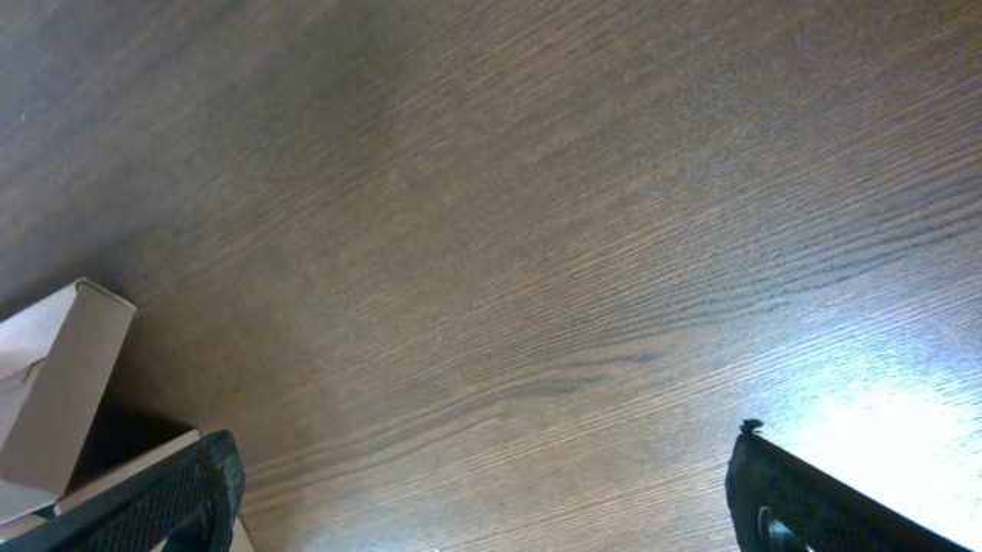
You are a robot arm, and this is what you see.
> Please report the left/right offset of the box @ (63,336) from the gripper. (Unit: cm) Just the number. Count right as positive.
-26.6
> How much further along its pointing direction must the tool tip go to reach the level of the box @ (63,336) in cm? Just the number.
19.1
